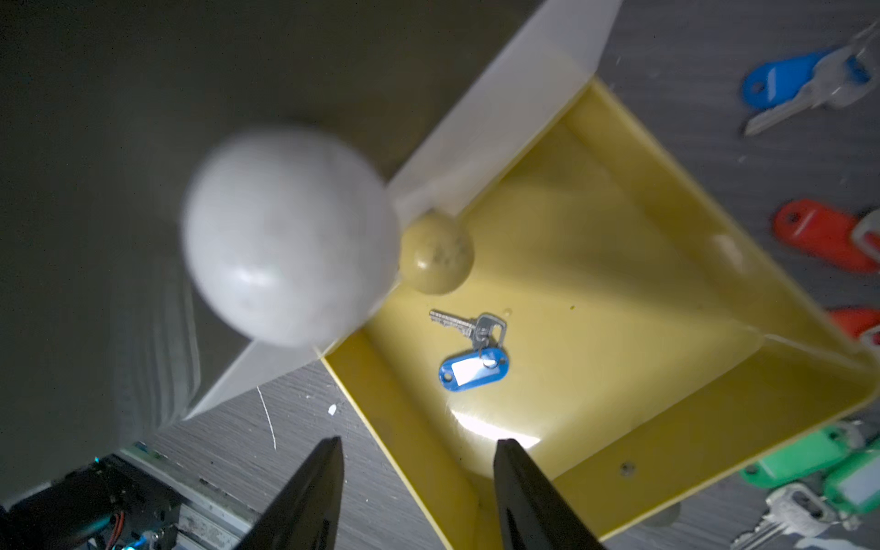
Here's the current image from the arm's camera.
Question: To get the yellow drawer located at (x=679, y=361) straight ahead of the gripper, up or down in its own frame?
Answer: down

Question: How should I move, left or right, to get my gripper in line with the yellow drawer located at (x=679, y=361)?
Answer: right

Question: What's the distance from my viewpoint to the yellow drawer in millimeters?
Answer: 180 millimeters

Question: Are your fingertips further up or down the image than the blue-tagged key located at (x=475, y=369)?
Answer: down

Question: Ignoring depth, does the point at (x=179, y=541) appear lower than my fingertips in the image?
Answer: yes

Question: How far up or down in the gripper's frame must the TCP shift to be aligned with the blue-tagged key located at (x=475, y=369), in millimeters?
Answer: down 61 millimeters

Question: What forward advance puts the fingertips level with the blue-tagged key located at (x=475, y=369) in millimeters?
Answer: 102 millimeters

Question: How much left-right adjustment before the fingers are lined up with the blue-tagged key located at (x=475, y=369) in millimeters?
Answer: right 32 millimeters

